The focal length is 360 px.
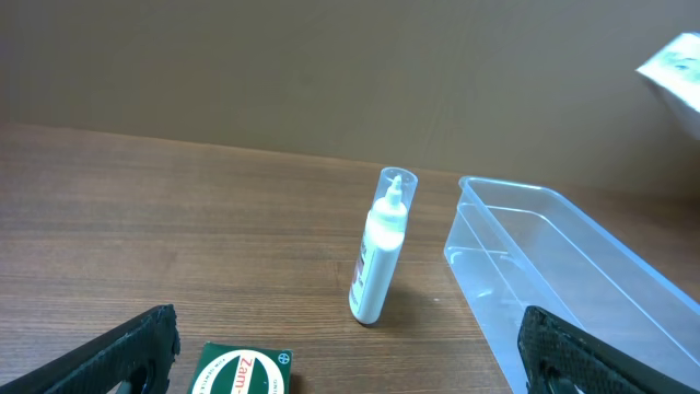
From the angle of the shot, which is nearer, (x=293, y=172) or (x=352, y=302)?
(x=352, y=302)

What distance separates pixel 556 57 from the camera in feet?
1.895

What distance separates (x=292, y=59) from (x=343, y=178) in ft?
0.632

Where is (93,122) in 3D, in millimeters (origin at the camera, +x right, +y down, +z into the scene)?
(-385, -113, 525)

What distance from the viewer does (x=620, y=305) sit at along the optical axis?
0.326m

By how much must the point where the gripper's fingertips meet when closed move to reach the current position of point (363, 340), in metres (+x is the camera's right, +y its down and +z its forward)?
(0.012, 0.087, 0.204)

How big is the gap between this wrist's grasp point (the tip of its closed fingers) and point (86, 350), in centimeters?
5.7

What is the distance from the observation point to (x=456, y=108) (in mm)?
602

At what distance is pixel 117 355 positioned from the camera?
0.071m

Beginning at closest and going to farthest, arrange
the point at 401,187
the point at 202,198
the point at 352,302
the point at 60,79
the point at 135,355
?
1. the point at 135,355
2. the point at 401,187
3. the point at 352,302
4. the point at 202,198
5. the point at 60,79

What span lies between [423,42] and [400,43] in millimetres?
36

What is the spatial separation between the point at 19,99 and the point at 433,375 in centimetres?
63.9

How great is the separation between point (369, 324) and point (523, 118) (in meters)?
0.498

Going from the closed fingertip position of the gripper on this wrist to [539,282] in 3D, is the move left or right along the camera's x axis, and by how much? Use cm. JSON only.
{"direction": "right", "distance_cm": 14.2}

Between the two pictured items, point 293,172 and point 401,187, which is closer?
point 401,187

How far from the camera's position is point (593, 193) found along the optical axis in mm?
720

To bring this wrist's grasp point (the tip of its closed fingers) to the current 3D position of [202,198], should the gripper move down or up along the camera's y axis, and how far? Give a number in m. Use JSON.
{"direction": "up", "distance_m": 0.033}

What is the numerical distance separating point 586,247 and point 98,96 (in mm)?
656

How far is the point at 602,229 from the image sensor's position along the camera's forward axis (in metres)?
0.354

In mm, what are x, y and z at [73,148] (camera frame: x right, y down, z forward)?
(-377, -67, 477)

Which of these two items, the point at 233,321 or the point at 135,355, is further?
the point at 233,321

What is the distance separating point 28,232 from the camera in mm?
331

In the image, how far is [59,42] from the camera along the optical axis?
1.533 ft

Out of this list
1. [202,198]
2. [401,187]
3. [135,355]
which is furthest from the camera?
[202,198]

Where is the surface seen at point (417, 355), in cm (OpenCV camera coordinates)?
(5.6, 13.3, 29.8)

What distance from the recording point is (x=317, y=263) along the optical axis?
0.374 m

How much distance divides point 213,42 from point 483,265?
455mm
